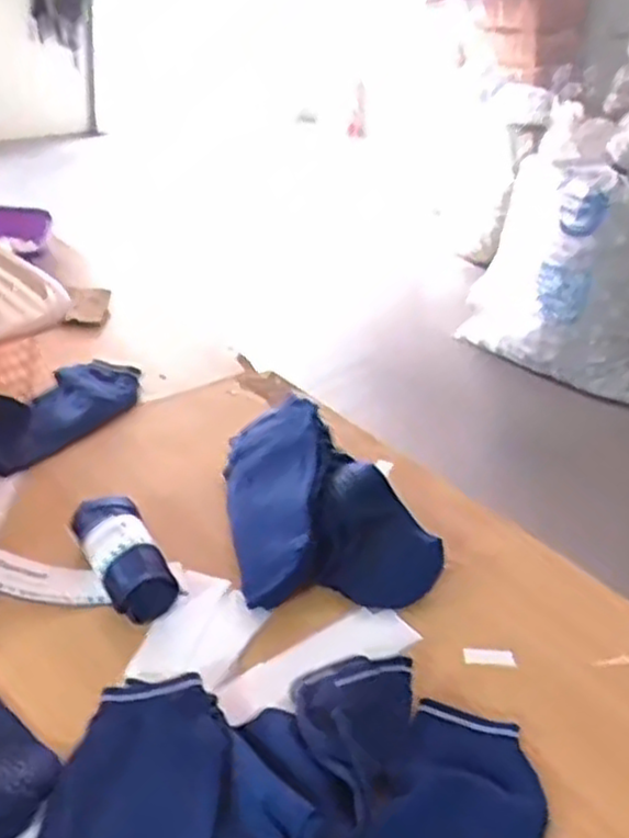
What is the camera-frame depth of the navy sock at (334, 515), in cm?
64.7
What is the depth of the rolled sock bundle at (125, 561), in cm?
56.9
